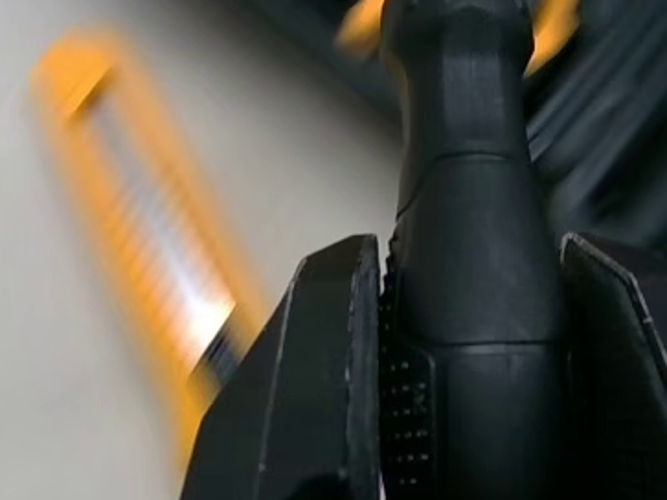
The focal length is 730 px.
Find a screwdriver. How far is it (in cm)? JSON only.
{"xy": [482, 467], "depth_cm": 7.2}
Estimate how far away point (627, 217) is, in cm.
18.5
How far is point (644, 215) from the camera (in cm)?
18.6
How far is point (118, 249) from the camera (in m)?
0.18
